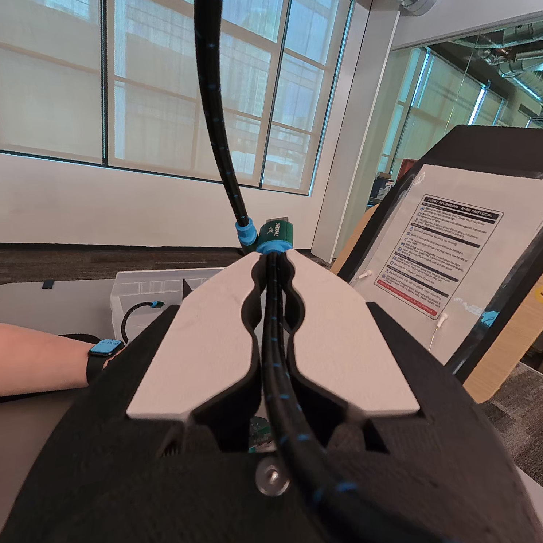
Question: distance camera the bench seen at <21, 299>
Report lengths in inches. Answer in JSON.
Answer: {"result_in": 25.0}

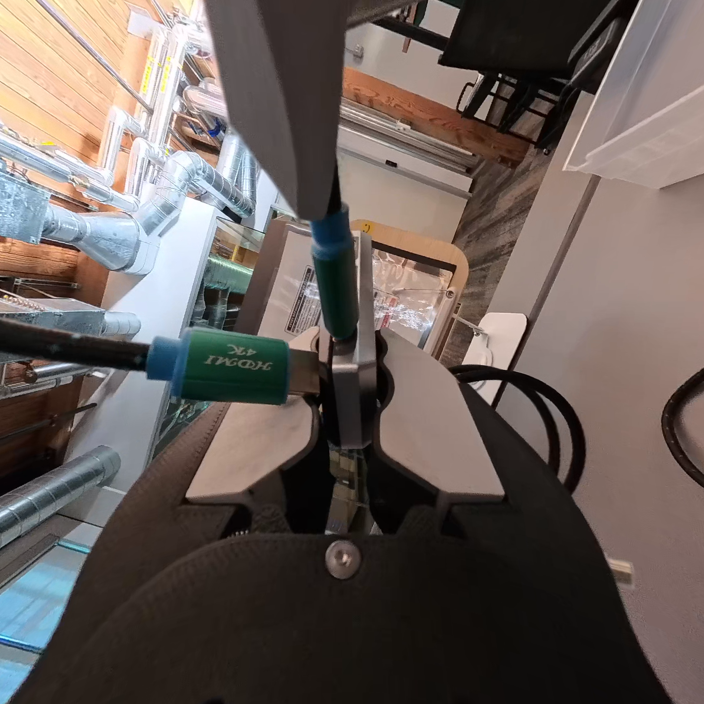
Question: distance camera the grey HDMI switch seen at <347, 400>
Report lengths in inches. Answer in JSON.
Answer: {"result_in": 3.5}

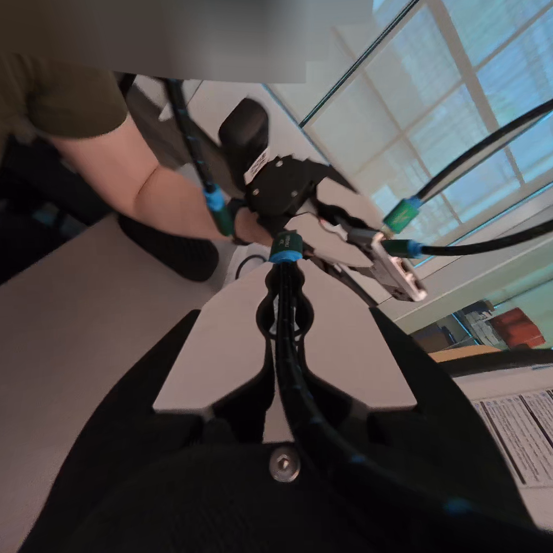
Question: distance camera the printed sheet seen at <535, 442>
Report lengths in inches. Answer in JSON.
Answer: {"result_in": 14.4}

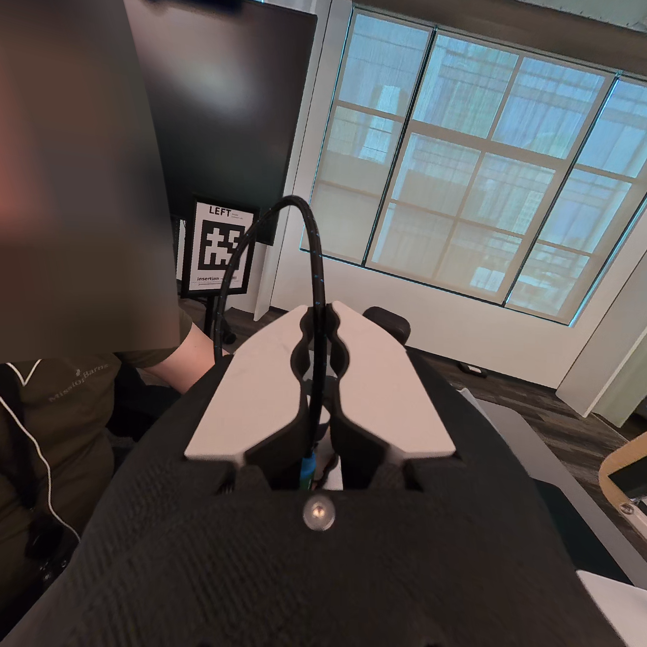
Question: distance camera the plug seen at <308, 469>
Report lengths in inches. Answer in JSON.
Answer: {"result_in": 5.6}

